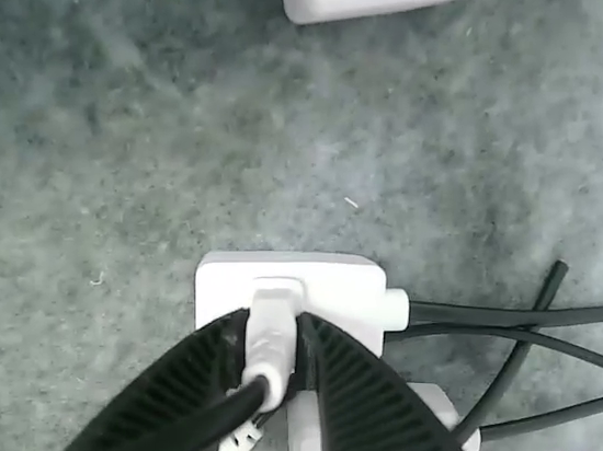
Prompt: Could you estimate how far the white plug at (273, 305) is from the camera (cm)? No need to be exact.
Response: ~12 cm

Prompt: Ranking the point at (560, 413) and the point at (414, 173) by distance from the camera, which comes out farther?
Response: the point at (560, 413)

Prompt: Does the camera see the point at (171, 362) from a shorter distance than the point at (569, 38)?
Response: yes

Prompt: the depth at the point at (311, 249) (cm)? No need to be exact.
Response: ~14 cm

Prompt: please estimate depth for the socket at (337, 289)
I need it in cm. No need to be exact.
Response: ~13 cm

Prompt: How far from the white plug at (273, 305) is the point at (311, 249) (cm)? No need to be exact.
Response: ~2 cm

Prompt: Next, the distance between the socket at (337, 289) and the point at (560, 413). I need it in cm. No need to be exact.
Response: ~10 cm

